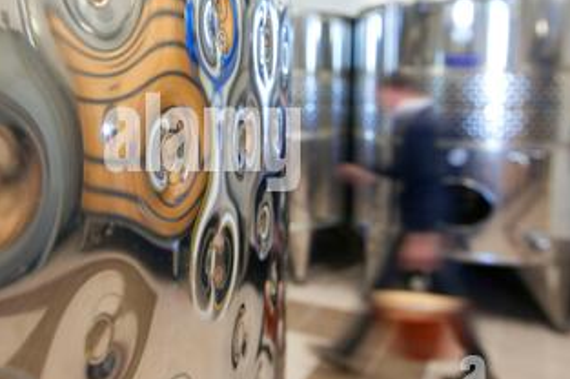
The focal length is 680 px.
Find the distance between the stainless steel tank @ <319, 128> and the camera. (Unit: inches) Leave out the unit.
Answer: 197.3
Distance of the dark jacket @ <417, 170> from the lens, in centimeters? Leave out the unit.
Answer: 345.7
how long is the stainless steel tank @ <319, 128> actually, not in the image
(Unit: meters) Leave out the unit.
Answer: 1.977
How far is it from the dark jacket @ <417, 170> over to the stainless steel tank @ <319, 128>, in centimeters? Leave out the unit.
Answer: 160.0
